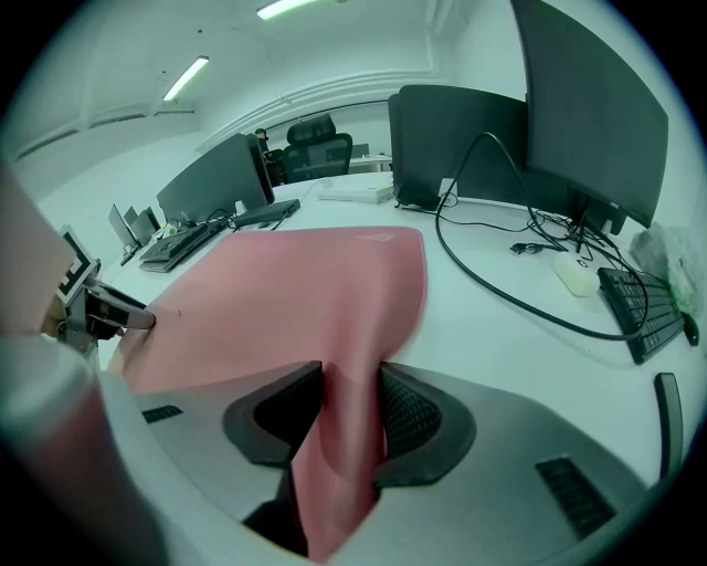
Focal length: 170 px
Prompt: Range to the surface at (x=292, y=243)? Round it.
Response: 25 centimeters

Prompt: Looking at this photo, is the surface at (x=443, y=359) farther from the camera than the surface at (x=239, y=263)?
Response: nope

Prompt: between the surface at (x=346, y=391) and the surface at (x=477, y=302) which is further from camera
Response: the surface at (x=477, y=302)

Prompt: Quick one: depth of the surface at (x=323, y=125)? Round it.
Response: 79 centimeters

